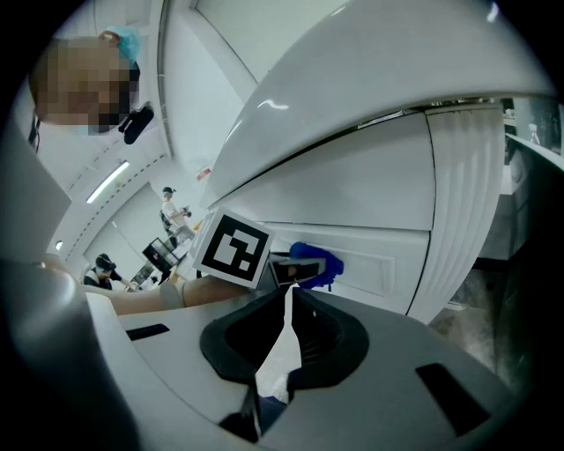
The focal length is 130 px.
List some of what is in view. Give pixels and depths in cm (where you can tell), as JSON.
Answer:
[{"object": "door", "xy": [370, 189], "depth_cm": 9.8}, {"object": "cloth", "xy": [282, 354]}]

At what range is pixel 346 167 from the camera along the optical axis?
0.099 m

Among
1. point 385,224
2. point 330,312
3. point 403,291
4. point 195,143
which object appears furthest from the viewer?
point 195,143

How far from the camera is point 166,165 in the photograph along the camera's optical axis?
126.65 inches

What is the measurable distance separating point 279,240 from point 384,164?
255mm

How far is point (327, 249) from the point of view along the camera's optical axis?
0.203 meters

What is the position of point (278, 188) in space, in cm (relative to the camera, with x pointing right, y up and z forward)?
(-0.9, 4.8, 17.9)

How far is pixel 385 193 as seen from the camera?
90mm

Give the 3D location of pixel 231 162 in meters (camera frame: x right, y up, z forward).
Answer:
(-0.059, 0.065, 0.132)

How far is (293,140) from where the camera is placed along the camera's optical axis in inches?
2.71

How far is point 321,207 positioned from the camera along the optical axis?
0.500 ft

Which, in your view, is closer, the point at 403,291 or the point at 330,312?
the point at 330,312

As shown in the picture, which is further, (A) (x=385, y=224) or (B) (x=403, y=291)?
(B) (x=403, y=291)

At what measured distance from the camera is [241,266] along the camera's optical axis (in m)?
0.120

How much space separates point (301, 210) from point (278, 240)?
145mm

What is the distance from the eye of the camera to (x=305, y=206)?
169 millimetres

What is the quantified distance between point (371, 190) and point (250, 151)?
4.09 inches

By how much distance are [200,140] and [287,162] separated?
1.804m
